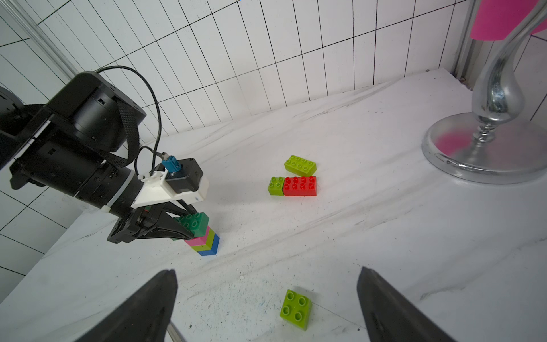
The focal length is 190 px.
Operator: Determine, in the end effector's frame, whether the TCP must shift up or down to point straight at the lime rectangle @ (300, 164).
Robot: down
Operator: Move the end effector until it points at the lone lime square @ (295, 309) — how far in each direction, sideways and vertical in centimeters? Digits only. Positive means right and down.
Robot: [3.7, 16.9]
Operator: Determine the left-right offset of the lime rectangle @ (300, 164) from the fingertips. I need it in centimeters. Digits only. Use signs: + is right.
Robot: 7.1
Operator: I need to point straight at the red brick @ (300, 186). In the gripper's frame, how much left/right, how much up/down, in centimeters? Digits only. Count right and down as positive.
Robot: [6.4, 10.3]
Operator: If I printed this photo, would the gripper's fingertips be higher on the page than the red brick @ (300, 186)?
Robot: no
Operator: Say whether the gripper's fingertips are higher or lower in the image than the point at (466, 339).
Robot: higher
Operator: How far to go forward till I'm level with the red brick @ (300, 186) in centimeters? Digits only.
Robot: 25.8
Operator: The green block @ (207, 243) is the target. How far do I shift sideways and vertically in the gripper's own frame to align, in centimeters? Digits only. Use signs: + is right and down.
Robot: [-10.7, 17.0]
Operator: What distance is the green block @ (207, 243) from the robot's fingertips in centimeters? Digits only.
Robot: 27.4
